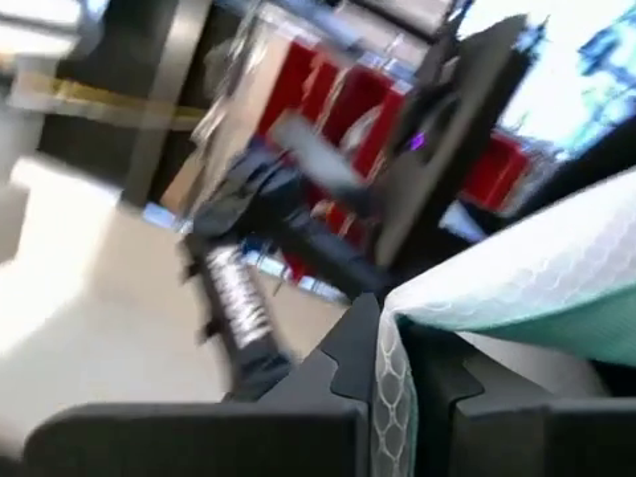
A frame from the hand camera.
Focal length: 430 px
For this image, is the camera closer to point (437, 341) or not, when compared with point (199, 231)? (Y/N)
Y
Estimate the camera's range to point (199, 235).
about 38.8 cm
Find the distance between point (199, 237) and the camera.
about 38.6 cm
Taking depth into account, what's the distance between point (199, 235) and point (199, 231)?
about 0.4 cm
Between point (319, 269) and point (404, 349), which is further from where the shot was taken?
point (319, 269)
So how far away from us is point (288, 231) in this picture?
about 43.6 cm
